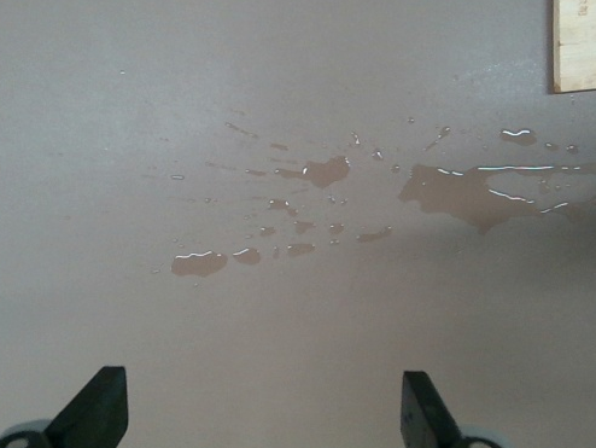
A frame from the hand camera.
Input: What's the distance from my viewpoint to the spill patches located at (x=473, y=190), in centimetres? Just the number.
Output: 59.5
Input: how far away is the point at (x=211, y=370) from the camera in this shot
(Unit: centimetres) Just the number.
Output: 64.3
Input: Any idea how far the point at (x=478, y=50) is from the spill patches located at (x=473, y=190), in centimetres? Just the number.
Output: 17.0
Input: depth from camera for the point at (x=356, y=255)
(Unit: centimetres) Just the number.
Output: 61.2
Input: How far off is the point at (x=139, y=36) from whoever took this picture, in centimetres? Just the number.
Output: 55.7
